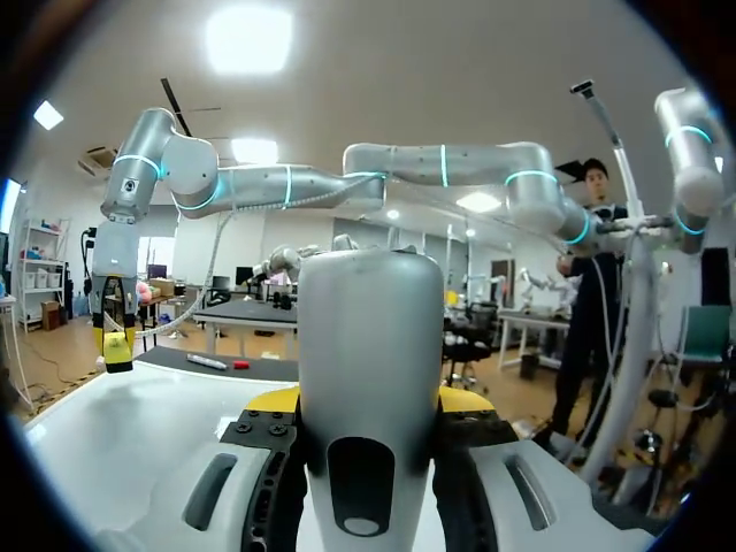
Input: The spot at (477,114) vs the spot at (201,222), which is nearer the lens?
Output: The spot at (477,114)
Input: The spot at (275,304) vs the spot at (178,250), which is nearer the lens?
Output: The spot at (275,304)
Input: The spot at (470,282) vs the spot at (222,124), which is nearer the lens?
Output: The spot at (222,124)
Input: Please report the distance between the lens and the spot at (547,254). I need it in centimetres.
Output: 369 cm
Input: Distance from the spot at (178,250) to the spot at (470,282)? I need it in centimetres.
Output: 602 cm
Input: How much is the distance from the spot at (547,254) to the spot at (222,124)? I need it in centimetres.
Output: 540 cm
